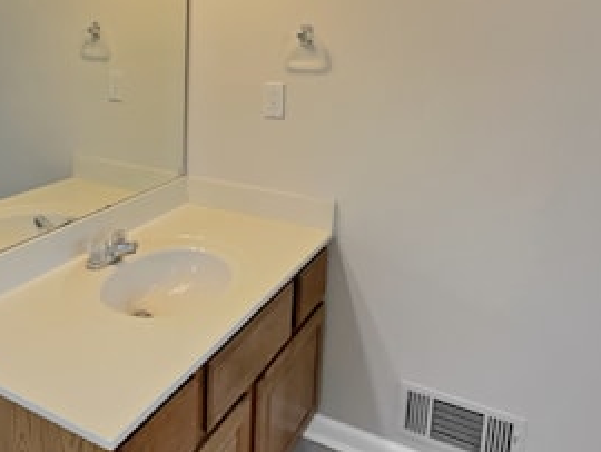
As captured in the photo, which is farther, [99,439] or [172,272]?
[172,272]

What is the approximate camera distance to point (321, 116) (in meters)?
1.86

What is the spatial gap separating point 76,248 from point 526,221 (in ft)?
4.01

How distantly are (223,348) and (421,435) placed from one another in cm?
99

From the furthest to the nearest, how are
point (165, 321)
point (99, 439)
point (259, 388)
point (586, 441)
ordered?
1. point (586, 441)
2. point (259, 388)
3. point (165, 321)
4. point (99, 439)

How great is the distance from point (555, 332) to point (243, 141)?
1.02 meters

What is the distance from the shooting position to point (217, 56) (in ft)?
6.26

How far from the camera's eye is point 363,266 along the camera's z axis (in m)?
1.97

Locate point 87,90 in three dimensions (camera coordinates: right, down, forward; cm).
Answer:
(-64, -41, 163)

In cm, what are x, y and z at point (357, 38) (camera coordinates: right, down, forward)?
(15, -56, 175)

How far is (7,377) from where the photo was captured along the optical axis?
103 cm

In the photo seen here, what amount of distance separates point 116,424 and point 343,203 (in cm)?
112

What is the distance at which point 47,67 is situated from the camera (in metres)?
1.47

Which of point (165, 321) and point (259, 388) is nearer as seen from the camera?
point (165, 321)

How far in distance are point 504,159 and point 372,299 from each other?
1.92 ft

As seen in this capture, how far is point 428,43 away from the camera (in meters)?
1.70

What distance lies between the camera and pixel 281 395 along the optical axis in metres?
1.77

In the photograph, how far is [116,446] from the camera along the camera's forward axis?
0.98 meters

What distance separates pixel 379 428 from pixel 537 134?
106 cm

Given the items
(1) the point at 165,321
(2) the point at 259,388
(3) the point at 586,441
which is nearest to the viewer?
(1) the point at 165,321

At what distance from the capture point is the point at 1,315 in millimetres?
1230

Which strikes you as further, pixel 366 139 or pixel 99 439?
pixel 366 139

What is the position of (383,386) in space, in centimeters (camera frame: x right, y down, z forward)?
(23, 49, 208)
